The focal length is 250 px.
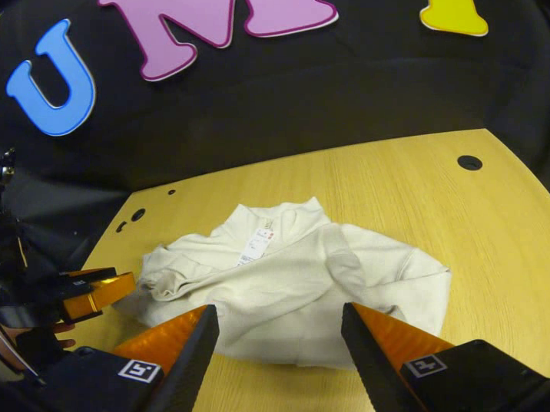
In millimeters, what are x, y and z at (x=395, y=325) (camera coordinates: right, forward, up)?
(63, 105, -72)

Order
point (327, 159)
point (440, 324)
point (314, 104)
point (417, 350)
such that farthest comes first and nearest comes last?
1. point (327, 159)
2. point (314, 104)
3. point (440, 324)
4. point (417, 350)

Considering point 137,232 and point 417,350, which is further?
point 137,232

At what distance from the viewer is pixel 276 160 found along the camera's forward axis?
606 millimetres

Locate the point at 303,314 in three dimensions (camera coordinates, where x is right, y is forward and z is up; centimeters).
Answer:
(3.7, 28.8, -15.9)

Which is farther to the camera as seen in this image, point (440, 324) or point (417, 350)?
point (440, 324)

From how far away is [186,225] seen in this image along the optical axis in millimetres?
537

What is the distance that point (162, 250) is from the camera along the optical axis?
48.0cm

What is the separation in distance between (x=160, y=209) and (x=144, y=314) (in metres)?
0.35

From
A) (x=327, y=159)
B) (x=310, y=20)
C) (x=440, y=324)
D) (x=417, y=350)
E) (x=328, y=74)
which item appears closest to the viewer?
(x=417, y=350)

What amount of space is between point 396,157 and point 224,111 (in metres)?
0.38

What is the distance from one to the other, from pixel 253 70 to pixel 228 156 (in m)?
0.26

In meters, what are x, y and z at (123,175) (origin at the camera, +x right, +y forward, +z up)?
(-0.430, 0.601, 0.098)

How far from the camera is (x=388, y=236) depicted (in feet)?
1.12

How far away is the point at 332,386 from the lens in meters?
0.20

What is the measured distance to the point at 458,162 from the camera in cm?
41.1

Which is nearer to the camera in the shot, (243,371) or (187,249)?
(243,371)

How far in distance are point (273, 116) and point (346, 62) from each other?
7.51 inches

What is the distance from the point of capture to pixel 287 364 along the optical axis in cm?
24.1

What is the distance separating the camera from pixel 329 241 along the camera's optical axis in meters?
0.37

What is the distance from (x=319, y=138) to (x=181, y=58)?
348mm

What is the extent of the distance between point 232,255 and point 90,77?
50.5 cm

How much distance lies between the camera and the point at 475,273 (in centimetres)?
24.6
